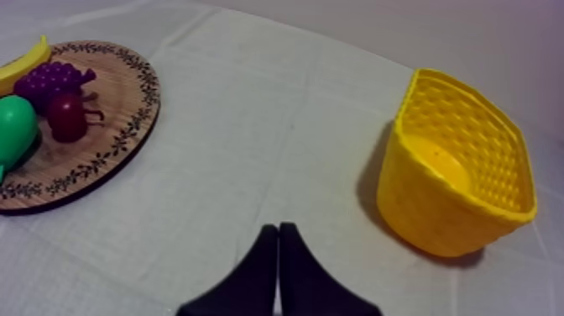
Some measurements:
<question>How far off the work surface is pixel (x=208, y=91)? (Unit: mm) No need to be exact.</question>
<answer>Roughly 0 mm</answer>
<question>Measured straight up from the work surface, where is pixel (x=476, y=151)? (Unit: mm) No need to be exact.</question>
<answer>Roughly 42 mm</answer>
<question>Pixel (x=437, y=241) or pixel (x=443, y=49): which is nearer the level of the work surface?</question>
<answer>Pixel (x=437, y=241)</answer>
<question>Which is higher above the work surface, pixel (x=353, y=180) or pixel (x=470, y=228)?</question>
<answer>Pixel (x=470, y=228)</answer>
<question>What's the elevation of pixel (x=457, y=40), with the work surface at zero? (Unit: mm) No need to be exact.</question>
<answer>Roughly 96 mm</answer>
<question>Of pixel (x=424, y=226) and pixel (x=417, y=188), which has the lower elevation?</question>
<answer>Pixel (x=424, y=226)</answer>
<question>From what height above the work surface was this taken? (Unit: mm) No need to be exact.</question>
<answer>Roughly 258 mm</answer>
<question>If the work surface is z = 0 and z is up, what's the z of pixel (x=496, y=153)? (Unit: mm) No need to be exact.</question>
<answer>Roughly 65 mm</answer>
